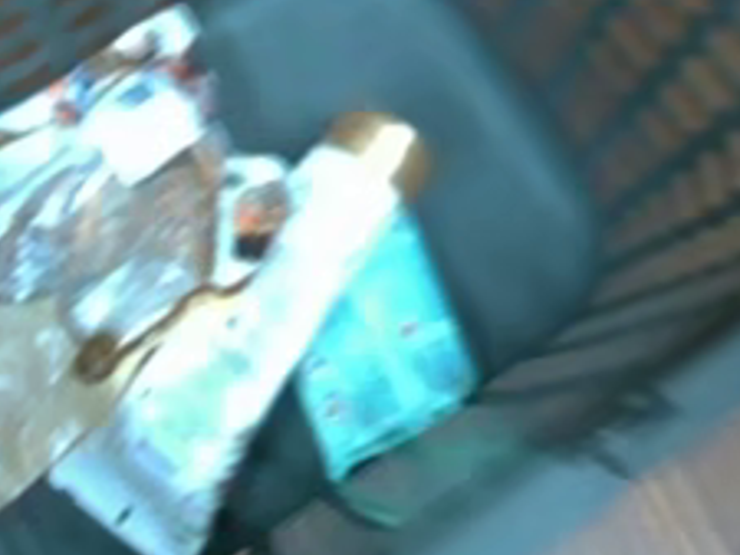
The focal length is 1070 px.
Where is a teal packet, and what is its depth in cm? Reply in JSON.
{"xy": [383, 372], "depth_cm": 46.9}
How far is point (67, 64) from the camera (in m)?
0.50
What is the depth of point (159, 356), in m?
0.46
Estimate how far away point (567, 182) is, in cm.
52.4
